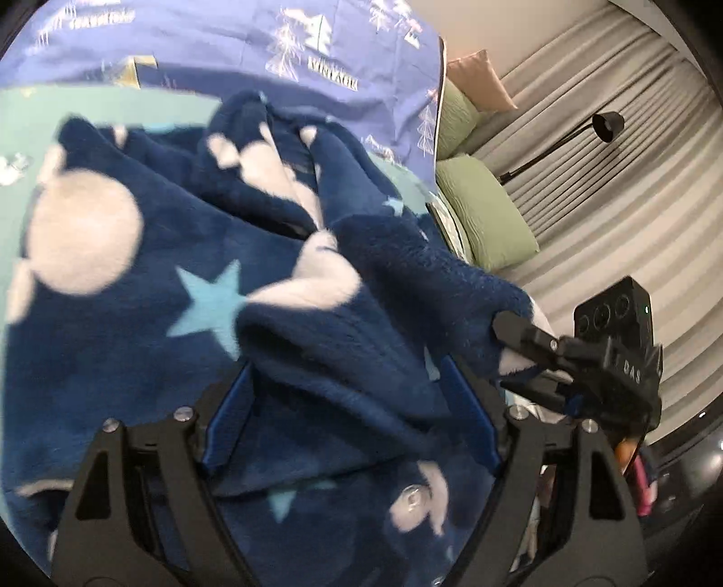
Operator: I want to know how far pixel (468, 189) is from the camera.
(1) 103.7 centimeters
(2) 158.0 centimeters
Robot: (1)
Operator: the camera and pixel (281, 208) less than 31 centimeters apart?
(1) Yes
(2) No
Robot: (1)
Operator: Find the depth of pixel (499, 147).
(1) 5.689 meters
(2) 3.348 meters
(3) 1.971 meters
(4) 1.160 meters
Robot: (4)
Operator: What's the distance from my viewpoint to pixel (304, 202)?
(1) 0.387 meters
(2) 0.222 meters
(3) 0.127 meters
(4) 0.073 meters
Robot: (2)
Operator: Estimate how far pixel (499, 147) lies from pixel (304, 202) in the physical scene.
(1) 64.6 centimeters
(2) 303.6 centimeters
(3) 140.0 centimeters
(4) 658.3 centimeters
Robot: (3)
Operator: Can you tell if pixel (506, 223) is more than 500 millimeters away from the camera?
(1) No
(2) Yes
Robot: (2)
